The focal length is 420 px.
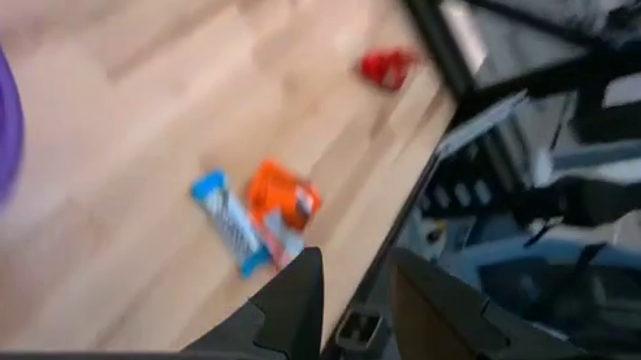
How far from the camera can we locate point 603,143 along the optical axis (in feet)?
7.495

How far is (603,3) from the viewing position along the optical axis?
4.368m

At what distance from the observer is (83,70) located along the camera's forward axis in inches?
12.38

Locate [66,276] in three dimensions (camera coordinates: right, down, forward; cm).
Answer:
(-17.6, 6.7, 28.9)

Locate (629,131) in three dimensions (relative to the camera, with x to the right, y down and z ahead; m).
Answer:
(1.762, -0.274, 2.389)

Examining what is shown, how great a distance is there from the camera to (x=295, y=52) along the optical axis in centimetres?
46.8

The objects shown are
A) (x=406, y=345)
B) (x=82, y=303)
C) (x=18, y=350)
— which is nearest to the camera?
(x=406, y=345)

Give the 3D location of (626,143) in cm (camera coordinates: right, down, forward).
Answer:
(155.7, -18.5, 213.7)

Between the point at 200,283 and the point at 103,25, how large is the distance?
0.222 metres

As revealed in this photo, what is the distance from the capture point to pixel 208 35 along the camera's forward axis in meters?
0.394

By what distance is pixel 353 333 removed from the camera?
0.429m

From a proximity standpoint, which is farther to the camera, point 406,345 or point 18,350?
point 18,350

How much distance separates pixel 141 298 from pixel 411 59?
0.459 meters

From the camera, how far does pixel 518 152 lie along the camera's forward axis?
2.579 feet

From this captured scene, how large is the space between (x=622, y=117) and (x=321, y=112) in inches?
105.60

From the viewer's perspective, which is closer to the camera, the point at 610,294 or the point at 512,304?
the point at 610,294

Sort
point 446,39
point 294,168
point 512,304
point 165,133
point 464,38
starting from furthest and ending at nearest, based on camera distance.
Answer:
point 512,304 → point 464,38 → point 446,39 → point 294,168 → point 165,133

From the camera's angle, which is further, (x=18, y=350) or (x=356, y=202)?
(x=356, y=202)

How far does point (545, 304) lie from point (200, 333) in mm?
1138

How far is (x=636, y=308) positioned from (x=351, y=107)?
0.977 meters

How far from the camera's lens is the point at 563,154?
7.683 ft

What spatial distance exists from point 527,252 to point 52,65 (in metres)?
1.218

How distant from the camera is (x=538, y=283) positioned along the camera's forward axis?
1.193m
